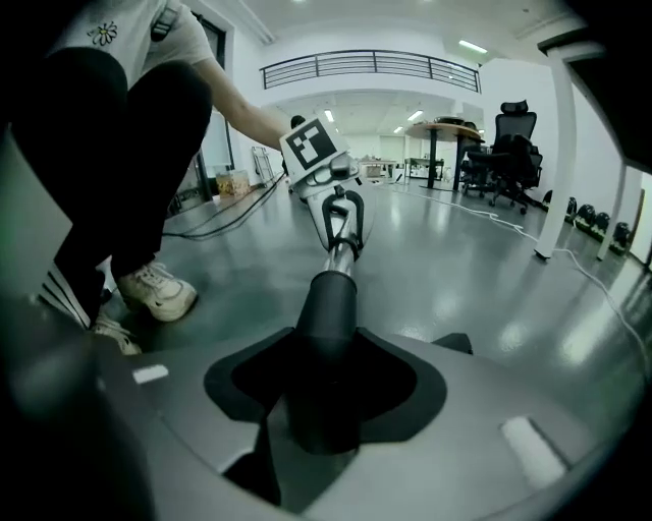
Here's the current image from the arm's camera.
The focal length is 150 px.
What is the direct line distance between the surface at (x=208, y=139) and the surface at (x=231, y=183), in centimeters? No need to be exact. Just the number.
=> 120
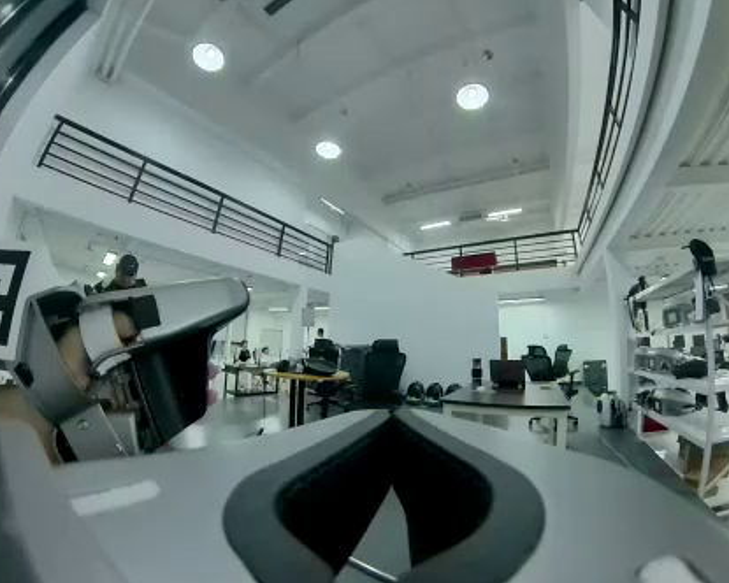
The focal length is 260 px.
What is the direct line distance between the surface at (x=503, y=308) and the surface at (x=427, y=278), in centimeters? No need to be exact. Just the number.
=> 264
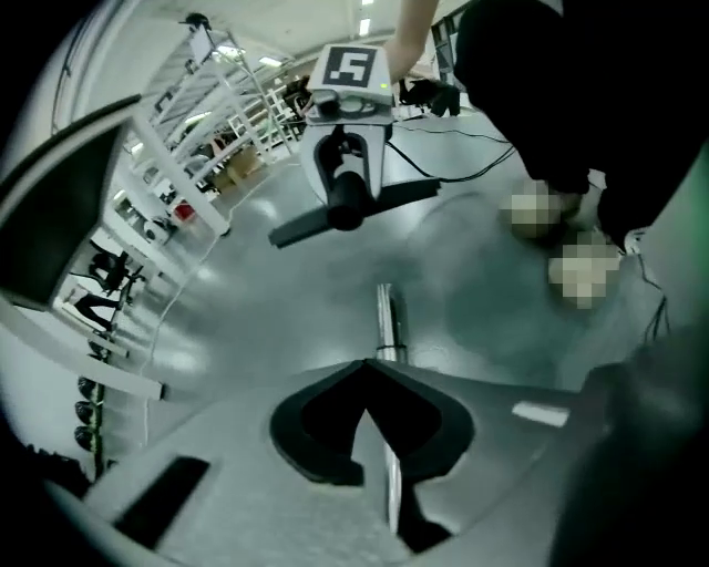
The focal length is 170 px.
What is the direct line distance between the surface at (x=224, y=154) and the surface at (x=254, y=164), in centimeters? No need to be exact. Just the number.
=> 31
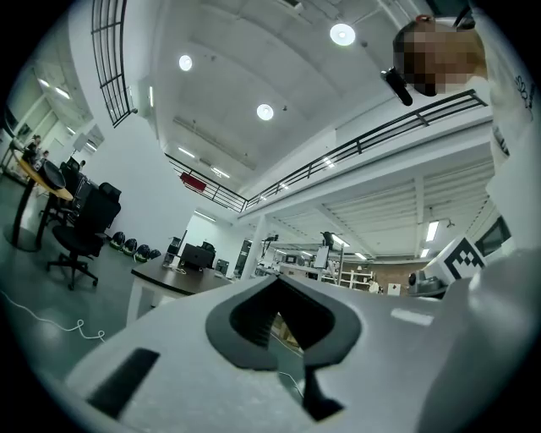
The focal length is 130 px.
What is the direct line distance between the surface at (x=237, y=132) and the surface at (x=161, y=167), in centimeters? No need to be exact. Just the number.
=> 377
